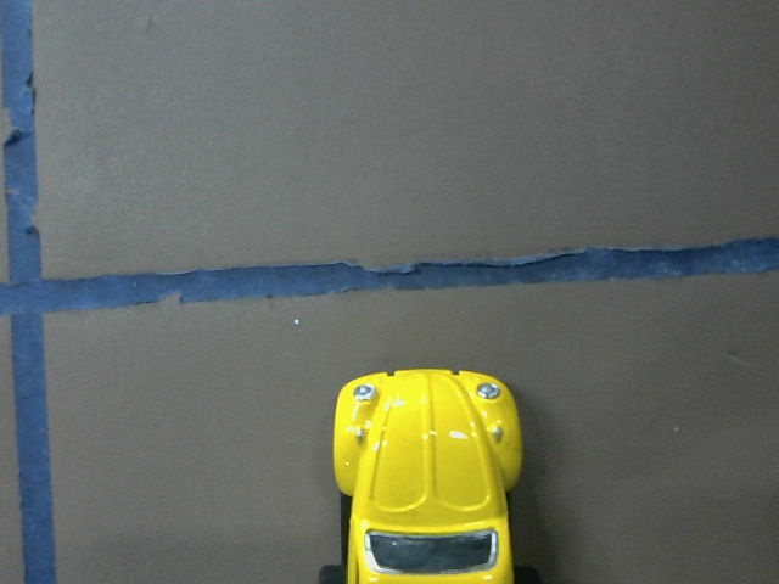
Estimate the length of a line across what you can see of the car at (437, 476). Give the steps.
True span ≈ 4.4 cm
Opposite edges: (335, 476), (517, 476)
Span in the image = 517 - 335 = 182 px
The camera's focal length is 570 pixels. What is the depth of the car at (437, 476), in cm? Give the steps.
Depth = focal length * true span / span in the image = 570 * 4.4 / 182 = 13.8 cm
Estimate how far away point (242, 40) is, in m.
0.17
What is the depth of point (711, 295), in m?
0.16
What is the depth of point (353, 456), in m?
0.13
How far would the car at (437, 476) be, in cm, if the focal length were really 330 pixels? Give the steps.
Depth = focal length * true span / span in the image = 330 * 4.4 / 182 = 8.0 cm
